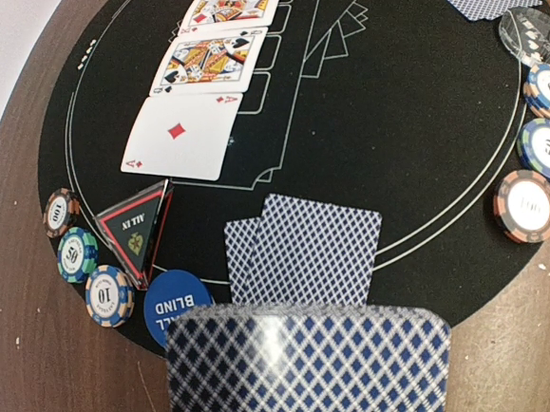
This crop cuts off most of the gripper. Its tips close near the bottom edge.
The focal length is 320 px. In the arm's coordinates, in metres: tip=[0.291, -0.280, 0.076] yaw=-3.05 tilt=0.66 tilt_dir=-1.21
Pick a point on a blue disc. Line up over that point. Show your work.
Blue disc: pixel (177, 290)
Where the gripper would land: (308, 399)
Gap right in the image: about -0.089 m
Gap up in the image: about 0.035 m
Image right, in the arm's axes = (cos(yaw), sin(yaw)) = (cos(-3.05), sin(-3.05)) = (-0.996, -0.091)
Image up, in the arm's axes = (-sin(yaw), cos(yaw)) = (0.091, -0.996)
Move = gap right * image right + gap up * image up = -0.089 * (-0.996, -0.091) + 0.035 * (0.091, -0.996) = (0.092, -0.027) m
Goal = tip + move = (0.291, -0.280) + (0.092, -0.027) = (0.383, -0.307) m
Length of the move = sqrt(0.092^2 + (-0.027)^2) = 0.096 m
Lined up before moving (within 0.02 m)? 0.096 >= 0.02, so no
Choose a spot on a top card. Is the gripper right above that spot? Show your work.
Top card: pixel (211, 12)
Where the gripper would land: (308, 399)
Gap right in the image: about -0.093 m
Gap up in the image: about 0.258 m
Image right, in the arm's axes = (cos(yaw), sin(yaw)) = (cos(-3.05), sin(-3.05)) = (-0.996, -0.091)
Image up, in the arm's axes = (-sin(yaw), cos(yaw)) = (0.091, -0.996)
Move = gap right * image right + gap up * image up = -0.093 * (-0.996, -0.091) + 0.258 * (0.091, -0.996) = (0.116, -0.249) m
Goal = tip + move = (0.291, -0.280) + (0.116, -0.249) = (0.407, -0.529) m
Length of the move = sqrt(0.116^2 + (-0.249)^2) = 0.275 m
Lined up (within 0.02 m)? 0.275 >= 0.02, so no
